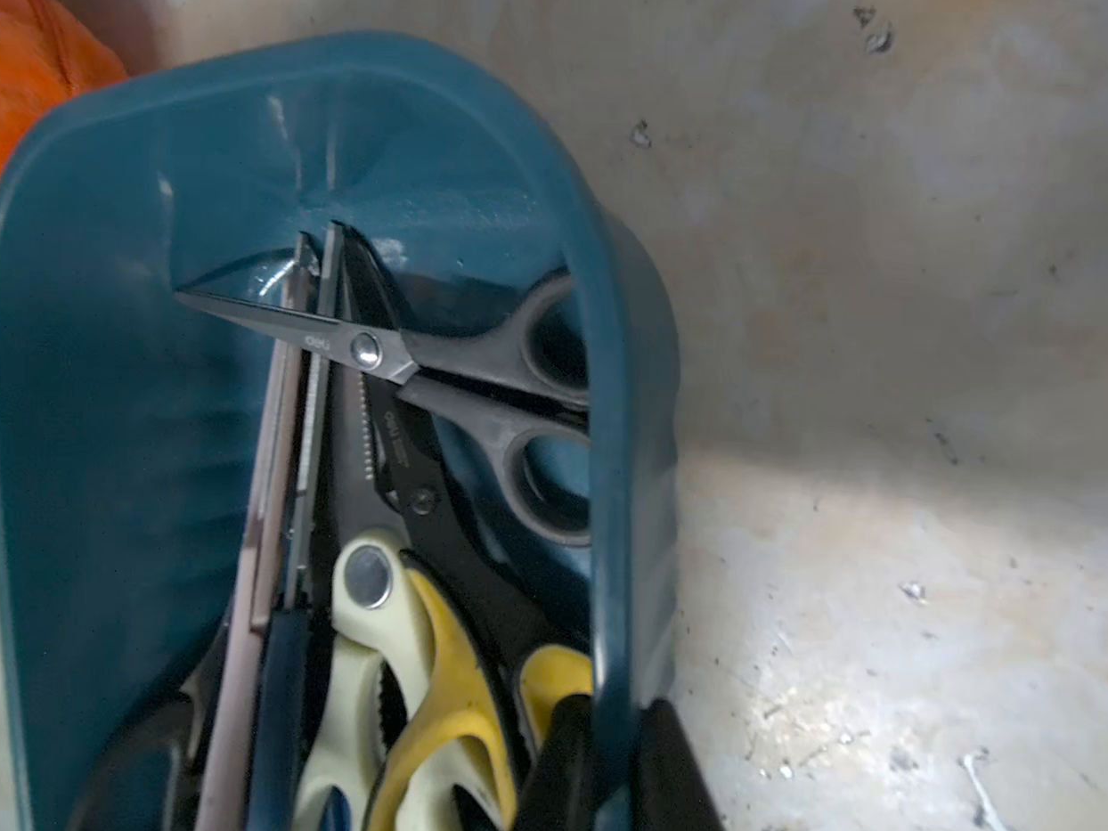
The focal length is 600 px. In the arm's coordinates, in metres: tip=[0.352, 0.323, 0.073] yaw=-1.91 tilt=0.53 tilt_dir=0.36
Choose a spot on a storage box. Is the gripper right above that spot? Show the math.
Storage box: pixel (105, 424)
Where the gripper would land: (669, 592)
Error right in the image ≈ -0.135 m
Error up in the image ≈ 0.039 m
Image right, in the arm's axes = (cos(yaw), sin(yaw)) = (cos(-1.91), sin(-1.91)) = (-0.333, -0.943)
Image up, in the arm's axes = (-sin(yaw), cos(yaw)) = (0.943, -0.333)
Move = error right × image right + error up × image up = -0.135 × (-0.333, -0.943) + 0.039 × (0.943, -0.333) = (0.082, 0.114) m
Goal = tip + move = (0.352, 0.323) + (0.082, 0.114) = (0.434, 0.437) m
Distance to move = √(0.082² + 0.114²) = 0.140 m
Lined up (within 0.02 m)? 0.140 ≥ 0.02, so no
